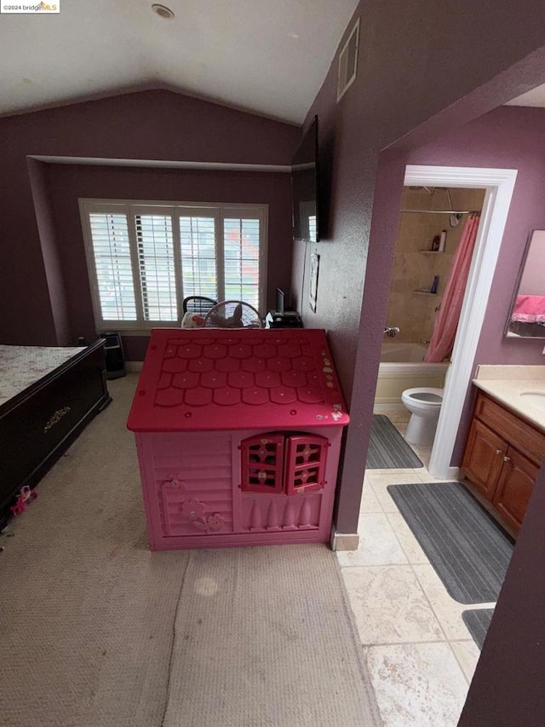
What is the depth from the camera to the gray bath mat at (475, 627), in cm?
161.4
